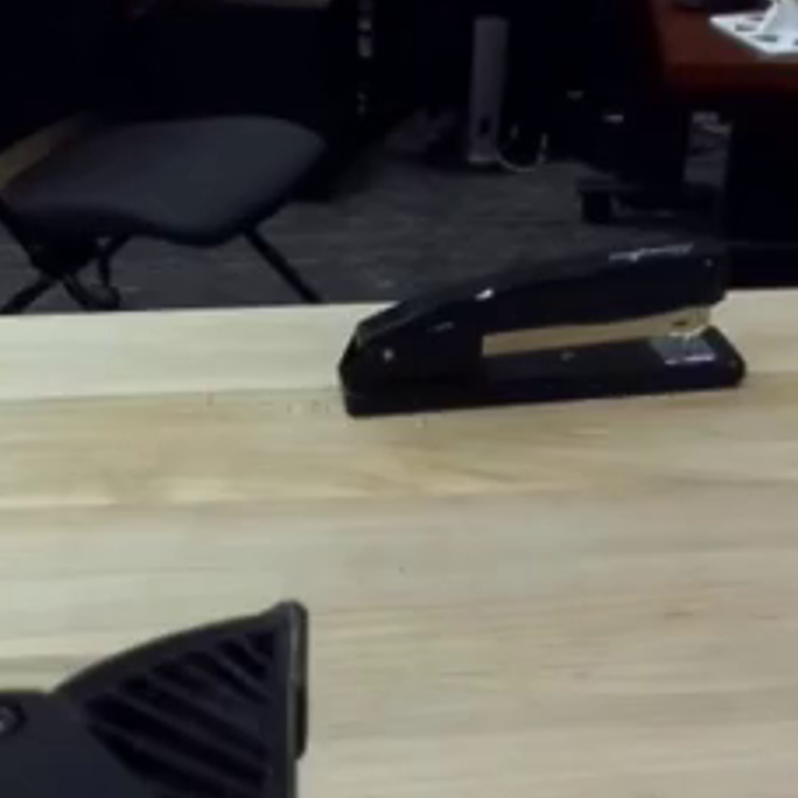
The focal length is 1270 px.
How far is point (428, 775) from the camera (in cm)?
37.9
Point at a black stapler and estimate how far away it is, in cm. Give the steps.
Position in the image: (565, 330)
Endpoints: (348, 351), (707, 315)
Size in the image = √((707 − 348)² + (351 − 315)²) = 361 px
Physical size ≈ 15.8 cm
Distance from the camera = focal length × physical size ÷ size in the image = 1270 × 15.8 ÷ 361 = 55.6 cm
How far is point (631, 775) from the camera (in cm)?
37.7
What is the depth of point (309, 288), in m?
2.190
